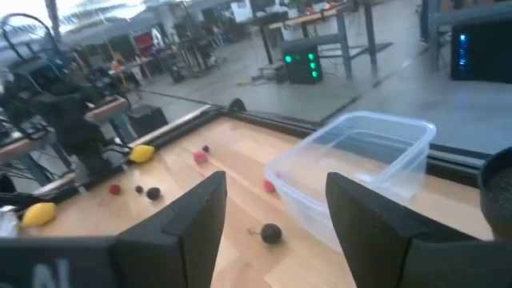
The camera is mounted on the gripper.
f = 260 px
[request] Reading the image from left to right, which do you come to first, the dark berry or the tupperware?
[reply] the dark berry
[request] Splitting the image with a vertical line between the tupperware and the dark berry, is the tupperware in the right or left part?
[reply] right
